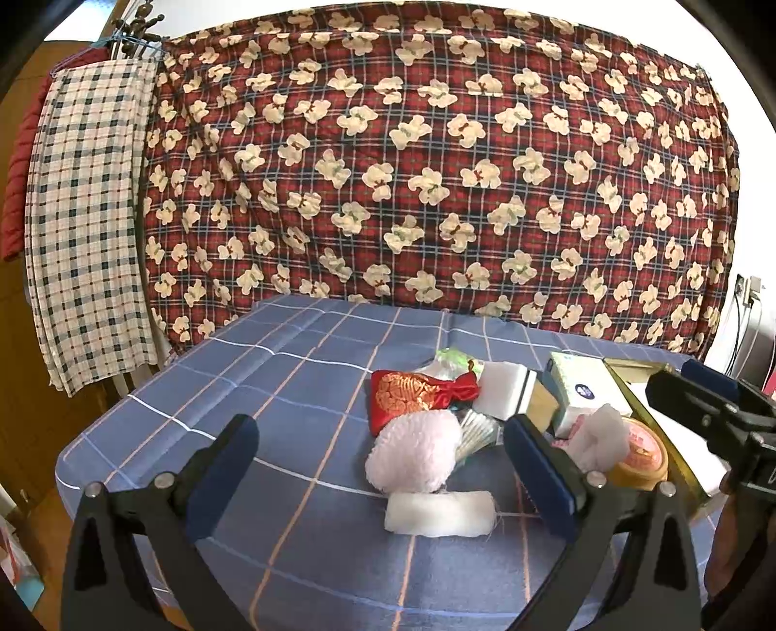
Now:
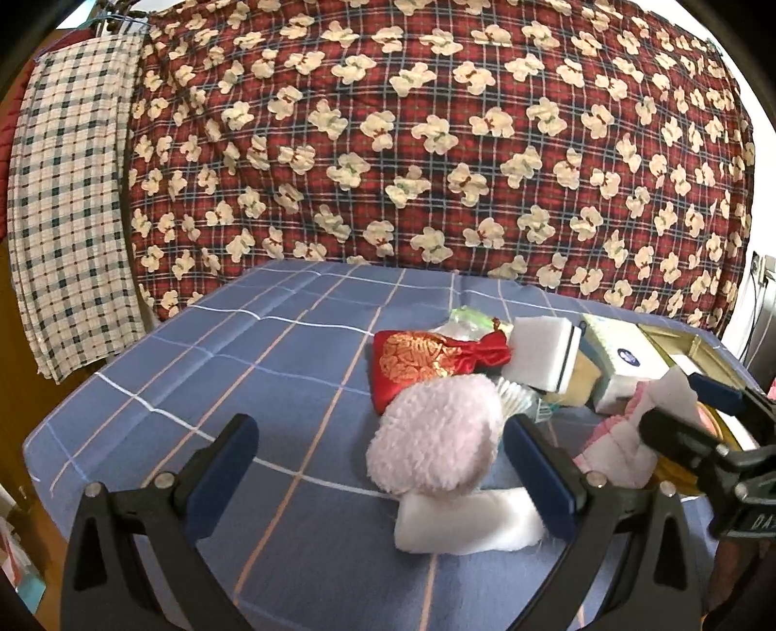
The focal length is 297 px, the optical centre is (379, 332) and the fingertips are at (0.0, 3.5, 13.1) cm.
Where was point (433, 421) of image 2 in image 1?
[411, 442]
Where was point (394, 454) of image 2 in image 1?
[384, 464]
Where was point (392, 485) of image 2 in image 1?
[383, 485]
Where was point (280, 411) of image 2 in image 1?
[296, 433]
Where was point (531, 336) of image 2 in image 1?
[495, 378]
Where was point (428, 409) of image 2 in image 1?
[408, 433]
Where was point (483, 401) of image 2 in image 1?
[445, 430]
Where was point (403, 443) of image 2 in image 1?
[391, 456]
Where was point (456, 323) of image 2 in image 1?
[439, 364]
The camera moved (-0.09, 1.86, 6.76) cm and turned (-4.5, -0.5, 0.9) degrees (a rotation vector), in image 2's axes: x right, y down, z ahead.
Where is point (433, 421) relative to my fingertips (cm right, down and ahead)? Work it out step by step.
Same point in image 1: (411, 442)
Lens distortion: small
With the camera's turn undone = (411, 442) rotated by (4.5, 0.5, -0.9) degrees = (414, 416)
Shift in x = 414 - 433 = -19 px
Pixels from centre = 414 - 379 = 35 px
Depth = (focal length * move right - pixels from centre * move ahead) / shift = (297 * (-0.09) - 35 * 6.76) / (-19) = (-26.73 - 236.6) / (-19) = -263.33 / (-19) = 13.9 cm
Right of the camera: about 2.7 cm
Down from the camera: about 4.4 cm
Offset = (right, down, depth) - fingertips = (2.7, 4.4, 13.9) - (0.0, 3.5, 13.1) = (2.7, 0.9, 0.8) cm
Between the fingers? maybe
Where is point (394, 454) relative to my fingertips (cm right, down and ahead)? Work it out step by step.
Same point in image 1: (384, 464)
Lens distortion: too large to triangulate
Estimated depth: about 13.8 cm
Right of the camera: about 0.7 cm
Down from the camera: about 6.0 cm
Offset = (right, down, depth) - fingertips = (0.7, 6.0, 13.8) - (0.0, 3.5, 13.1) = (0.7, 2.5, 0.7) cm
Between the fingers? no
